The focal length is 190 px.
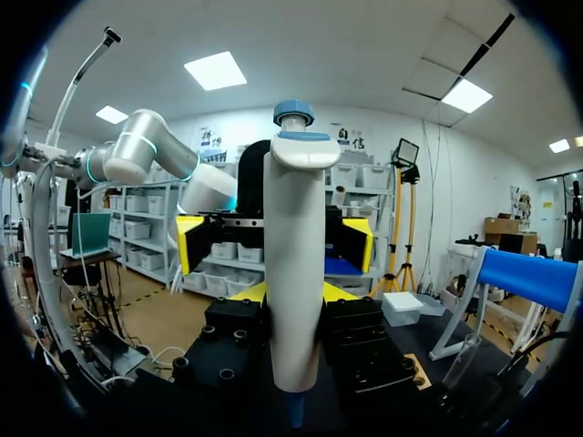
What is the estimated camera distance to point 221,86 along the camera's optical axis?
1902mm

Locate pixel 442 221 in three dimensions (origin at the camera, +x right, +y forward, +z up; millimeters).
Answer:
(2070, 2138, -121)

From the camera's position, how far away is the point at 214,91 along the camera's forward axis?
2.024 metres

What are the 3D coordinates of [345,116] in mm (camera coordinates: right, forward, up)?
(686, 2339, 1331)

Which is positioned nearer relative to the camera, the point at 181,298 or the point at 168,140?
the point at 168,140

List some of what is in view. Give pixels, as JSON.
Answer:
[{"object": "test tube", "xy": [462, 360]}, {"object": "pipette", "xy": [293, 265]}]

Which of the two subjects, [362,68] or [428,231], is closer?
[362,68]

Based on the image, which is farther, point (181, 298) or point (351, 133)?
point (351, 133)

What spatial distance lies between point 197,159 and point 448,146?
3.258 metres

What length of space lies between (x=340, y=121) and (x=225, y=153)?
1651mm

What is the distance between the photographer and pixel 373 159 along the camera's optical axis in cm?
228.4

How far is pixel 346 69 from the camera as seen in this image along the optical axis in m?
1.581

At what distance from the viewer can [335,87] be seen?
1.953 m

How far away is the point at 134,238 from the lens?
2.144 m

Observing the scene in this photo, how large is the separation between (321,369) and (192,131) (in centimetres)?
331.0

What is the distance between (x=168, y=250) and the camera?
2046 mm

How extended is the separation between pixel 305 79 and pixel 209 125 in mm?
1645

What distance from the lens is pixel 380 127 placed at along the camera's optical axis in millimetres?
2283
